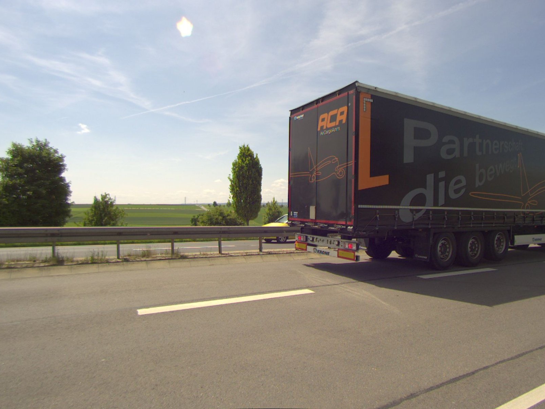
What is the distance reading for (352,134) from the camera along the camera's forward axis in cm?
684

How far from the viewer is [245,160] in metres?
27.8

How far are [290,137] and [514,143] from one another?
697 centimetres

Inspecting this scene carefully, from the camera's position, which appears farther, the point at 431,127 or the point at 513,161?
the point at 513,161

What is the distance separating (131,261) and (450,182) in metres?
7.98

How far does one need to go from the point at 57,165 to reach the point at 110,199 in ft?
19.9

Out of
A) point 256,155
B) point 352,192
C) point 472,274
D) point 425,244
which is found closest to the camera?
point 352,192

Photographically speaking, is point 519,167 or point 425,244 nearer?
point 425,244

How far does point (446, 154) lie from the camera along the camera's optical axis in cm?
835

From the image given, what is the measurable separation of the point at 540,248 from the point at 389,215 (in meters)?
10.1

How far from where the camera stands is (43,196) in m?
33.2

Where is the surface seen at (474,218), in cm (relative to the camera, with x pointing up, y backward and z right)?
(-39, -934, 565)

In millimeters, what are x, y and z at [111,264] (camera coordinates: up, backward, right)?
(-1276, -7431, -3562)

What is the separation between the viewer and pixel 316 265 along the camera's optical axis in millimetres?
8299

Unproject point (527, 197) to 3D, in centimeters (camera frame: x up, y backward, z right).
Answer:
(21, -1049, 800)

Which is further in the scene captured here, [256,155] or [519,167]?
[256,155]

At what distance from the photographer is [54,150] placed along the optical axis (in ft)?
117

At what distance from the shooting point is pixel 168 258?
26.6ft

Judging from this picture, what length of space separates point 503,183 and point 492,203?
2.99ft

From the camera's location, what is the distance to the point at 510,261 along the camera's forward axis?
9.74 metres

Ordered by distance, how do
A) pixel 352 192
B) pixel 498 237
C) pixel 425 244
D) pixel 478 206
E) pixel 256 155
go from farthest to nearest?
pixel 256 155, pixel 498 237, pixel 478 206, pixel 425 244, pixel 352 192

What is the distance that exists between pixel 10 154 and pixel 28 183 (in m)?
5.91

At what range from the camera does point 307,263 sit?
28.6ft
